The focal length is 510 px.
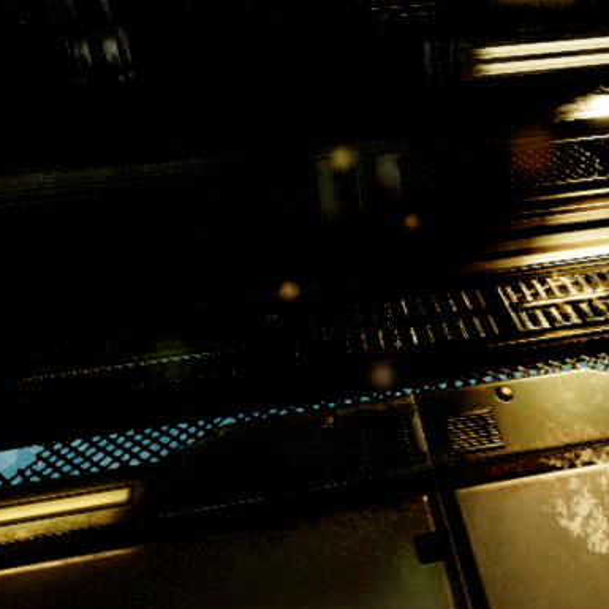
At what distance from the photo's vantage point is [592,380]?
2090 mm

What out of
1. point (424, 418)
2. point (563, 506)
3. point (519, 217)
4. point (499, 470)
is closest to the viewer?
point (563, 506)

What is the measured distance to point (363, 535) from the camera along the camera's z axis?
1.84 meters

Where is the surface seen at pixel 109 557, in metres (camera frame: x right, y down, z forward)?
(-0.64, 0.85, 1.92)

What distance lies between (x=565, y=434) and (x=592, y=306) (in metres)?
0.84

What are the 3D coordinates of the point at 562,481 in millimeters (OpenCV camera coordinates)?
(966, 648, 1860)

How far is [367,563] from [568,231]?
2201mm

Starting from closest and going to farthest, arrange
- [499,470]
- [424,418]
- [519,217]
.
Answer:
[499,470]
[424,418]
[519,217]

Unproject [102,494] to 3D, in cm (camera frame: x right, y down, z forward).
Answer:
(-72, 68, 204)

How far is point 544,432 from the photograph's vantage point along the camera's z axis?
1957mm

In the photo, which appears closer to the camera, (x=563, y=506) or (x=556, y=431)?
(x=563, y=506)

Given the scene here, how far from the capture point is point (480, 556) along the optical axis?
5.69 feet

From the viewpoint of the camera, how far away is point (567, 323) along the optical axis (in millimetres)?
2360

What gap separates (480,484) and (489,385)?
1.41 ft

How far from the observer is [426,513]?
1.86 meters

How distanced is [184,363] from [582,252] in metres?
2.24

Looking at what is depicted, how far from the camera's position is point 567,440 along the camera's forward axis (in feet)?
6.30

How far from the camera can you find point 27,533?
1.98m

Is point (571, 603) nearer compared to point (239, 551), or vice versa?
point (571, 603)

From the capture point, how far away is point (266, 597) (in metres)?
1.75

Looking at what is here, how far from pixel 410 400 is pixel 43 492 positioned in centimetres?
143

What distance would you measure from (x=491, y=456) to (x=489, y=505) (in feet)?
0.56

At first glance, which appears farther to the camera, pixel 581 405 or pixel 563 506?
pixel 581 405
